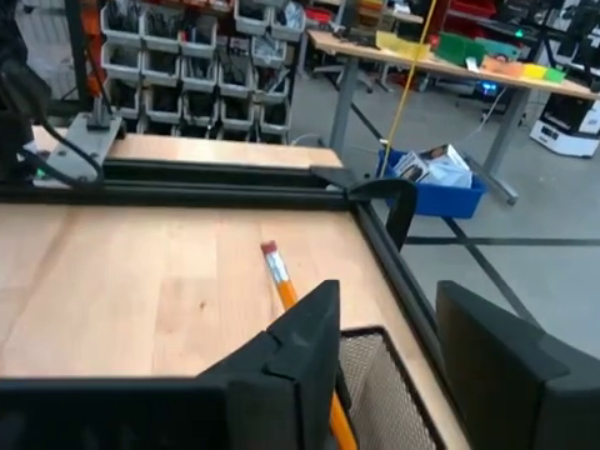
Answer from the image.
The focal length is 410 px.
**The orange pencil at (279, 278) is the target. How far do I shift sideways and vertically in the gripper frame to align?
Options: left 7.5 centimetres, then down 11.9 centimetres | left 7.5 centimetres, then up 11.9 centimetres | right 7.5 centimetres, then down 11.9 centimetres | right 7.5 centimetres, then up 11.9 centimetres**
left 7.5 centimetres, then down 11.9 centimetres

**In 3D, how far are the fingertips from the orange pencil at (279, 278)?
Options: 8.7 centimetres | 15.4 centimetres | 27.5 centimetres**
27.5 centimetres

